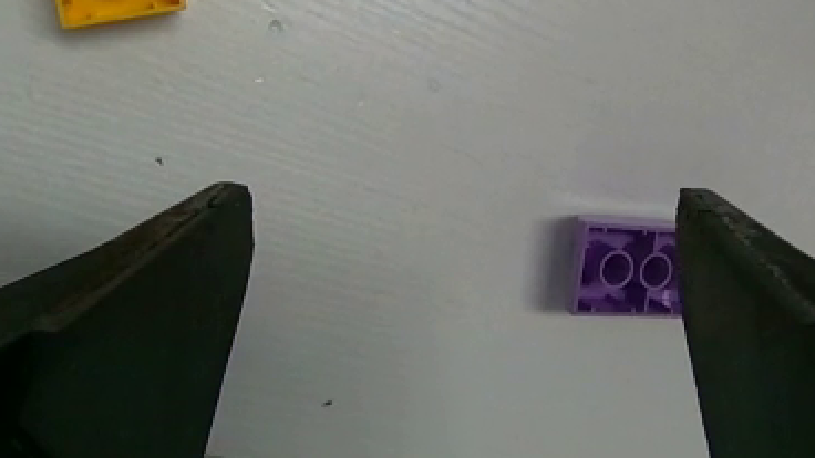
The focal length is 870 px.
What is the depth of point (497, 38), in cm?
29.5
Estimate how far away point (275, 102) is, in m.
0.268
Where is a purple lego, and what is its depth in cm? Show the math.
Pixel: (623, 255)
Edges: (626, 312), (629, 219)
Apparent span = sqrt((629 - 626)**2 + (312 - 219)**2) = 93 px
Real span ~ 3.3 cm
Depth = focal length * real span / apparent span = 870 * 3.3 / 93 = 30.9 cm
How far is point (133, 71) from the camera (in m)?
0.251
